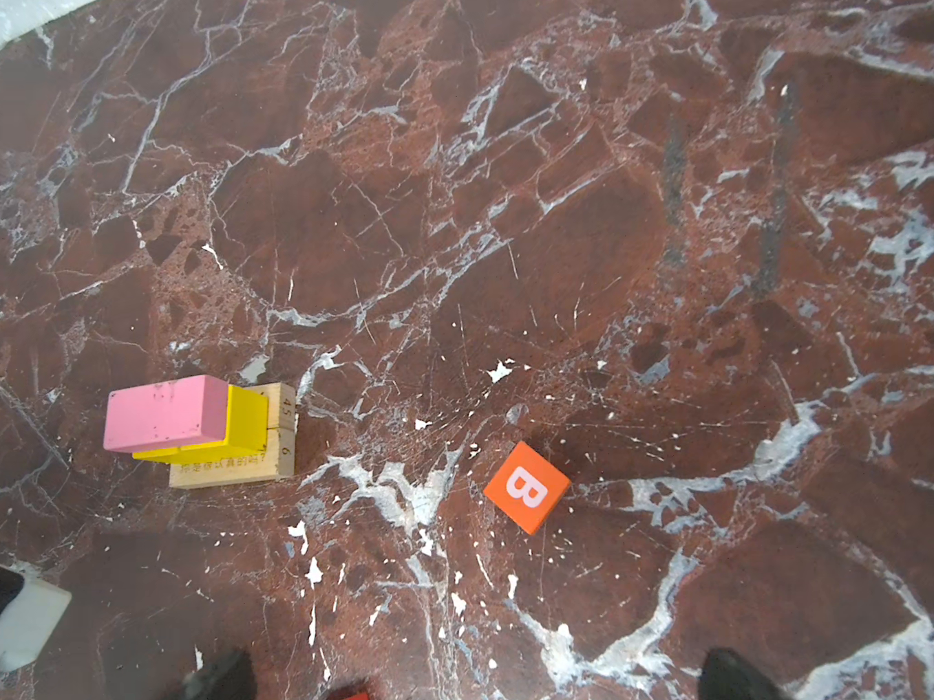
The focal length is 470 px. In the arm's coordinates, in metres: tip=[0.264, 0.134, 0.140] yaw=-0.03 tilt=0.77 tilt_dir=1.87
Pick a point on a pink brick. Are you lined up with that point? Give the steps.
Pink brick: pixel (163, 411)
Spot straight below the gripper: (553, 593)
Gap right in the picture ≈ -0.176 m
Gap up in the picture ≈ 0.081 m
Picture right, in the arm's axes = (cos(yaw), sin(yaw)) = (cos(-0.03), sin(-0.03)) = (1.000, -0.030)
Picture up, in the arm's axes = (-sin(yaw), cos(yaw)) = (0.030, 1.000)
Move = gap right × picture right + gap up × picture up = -0.176 × (1.000, -0.030) + 0.081 × (0.030, 1.000) = (-0.174, 0.086) m
Target = tip + move = (0.264, 0.134) + (-0.174, 0.086) = (0.090, 0.220) m
Length of the move = √((-0.174)² + 0.086²) = 0.194 m
Lined up (within 0.02 m)? 0.194 ≥ 0.02, so no
